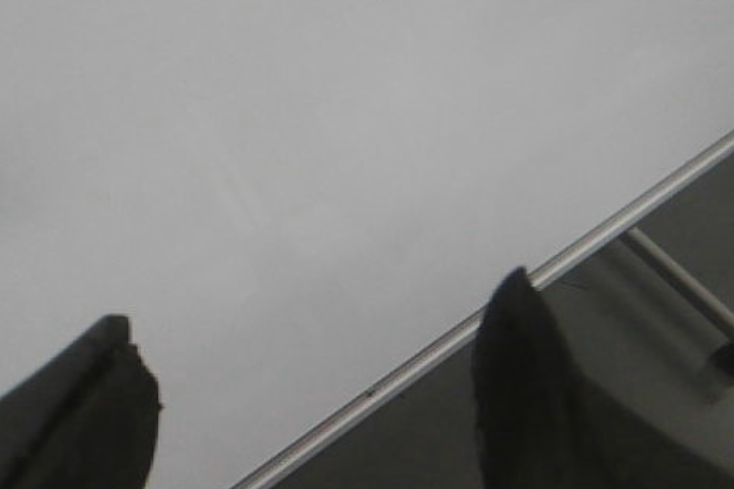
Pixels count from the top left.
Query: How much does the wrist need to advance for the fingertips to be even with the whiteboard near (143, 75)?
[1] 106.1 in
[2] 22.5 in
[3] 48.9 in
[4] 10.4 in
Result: [4] 10.4 in
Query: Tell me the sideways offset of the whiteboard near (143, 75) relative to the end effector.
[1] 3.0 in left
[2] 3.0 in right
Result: [1] 3.0 in left
